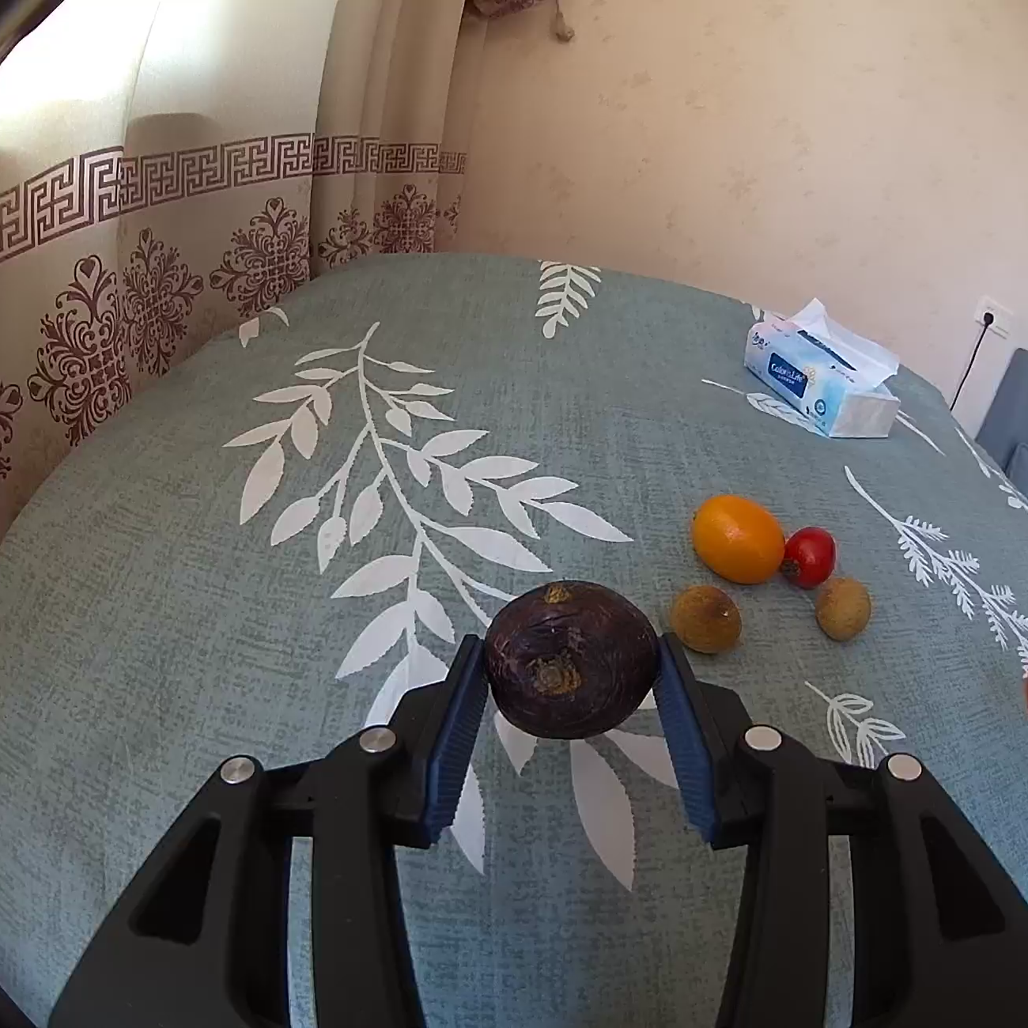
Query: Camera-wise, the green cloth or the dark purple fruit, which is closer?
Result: the dark purple fruit
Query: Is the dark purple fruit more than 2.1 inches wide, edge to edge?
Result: no
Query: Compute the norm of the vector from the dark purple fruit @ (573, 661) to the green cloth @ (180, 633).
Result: roughly 5.8 inches
